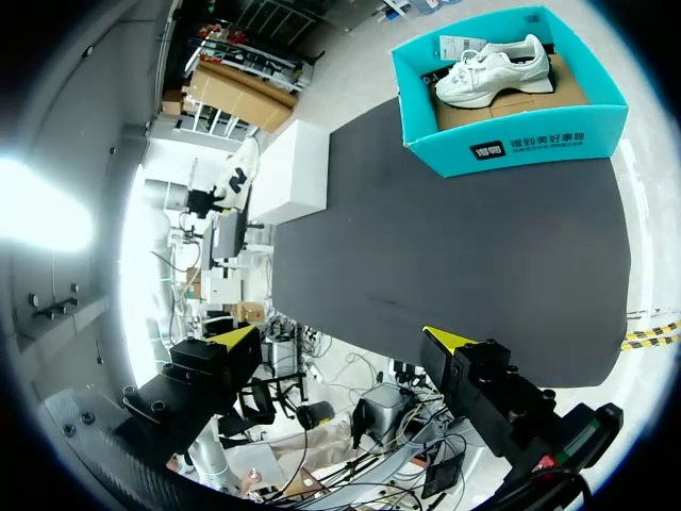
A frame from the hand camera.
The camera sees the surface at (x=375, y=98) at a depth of 1.7 m.
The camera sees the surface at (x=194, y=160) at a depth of 3.4 m.
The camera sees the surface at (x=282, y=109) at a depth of 2.9 m.
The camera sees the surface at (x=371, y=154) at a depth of 0.6 m.
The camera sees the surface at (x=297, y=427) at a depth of 2.1 m.
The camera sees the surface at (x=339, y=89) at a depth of 2.1 m.
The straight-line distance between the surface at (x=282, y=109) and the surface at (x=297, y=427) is 4.4 m.
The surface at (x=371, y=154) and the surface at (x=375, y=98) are 1.6 m apart.
